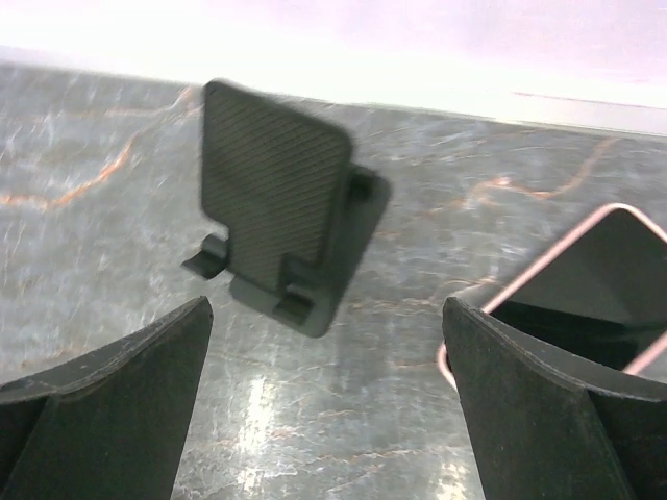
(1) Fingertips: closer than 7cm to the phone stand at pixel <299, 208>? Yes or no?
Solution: Yes.
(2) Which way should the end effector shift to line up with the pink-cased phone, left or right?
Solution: right
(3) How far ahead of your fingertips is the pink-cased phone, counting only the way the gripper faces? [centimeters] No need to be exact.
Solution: 2
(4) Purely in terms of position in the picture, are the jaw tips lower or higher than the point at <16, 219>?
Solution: Lower.
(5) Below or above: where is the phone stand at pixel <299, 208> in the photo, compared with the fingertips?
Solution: Above.
